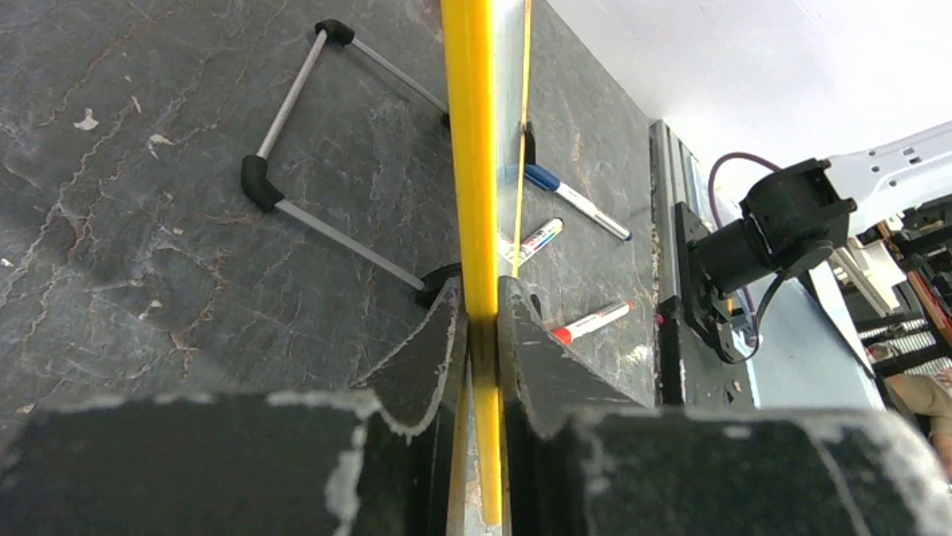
If a torch held at the camera lights two identical objects, which ends up lit more strongly, the yellow strip seen at 473,200 or the white marker seen at 595,320?
Answer:
The yellow strip
Suppose scene points in front of the lens get negative z values. Which object's z is the minimum of the two, the white marker seen at 595,320 or the yellow strip seen at 473,200?
Answer:
The white marker
